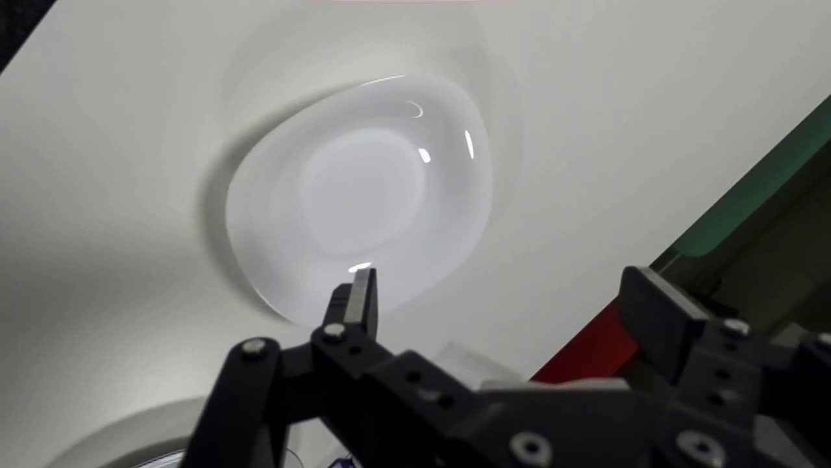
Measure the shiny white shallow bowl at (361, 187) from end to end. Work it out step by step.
True span ≈ 21.0 cm
Edge pixels: (239, 263), (486, 139)
Apparent span = √((486 − 239)² + (263 − 139)²) = 276 px
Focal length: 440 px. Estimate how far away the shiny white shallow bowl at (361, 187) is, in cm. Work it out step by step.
Distance from the camera = focal length × true span ÷ apparent span = 440 × 21.0 ÷ 276 = 33.5 cm
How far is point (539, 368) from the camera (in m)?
0.740
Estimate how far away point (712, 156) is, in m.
0.599
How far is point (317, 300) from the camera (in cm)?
38.4
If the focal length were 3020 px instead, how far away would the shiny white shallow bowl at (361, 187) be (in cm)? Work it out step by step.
Distance from the camera = focal length × true span ÷ apparent span = 3020 × 21.0 ÷ 276 = 229.8 cm
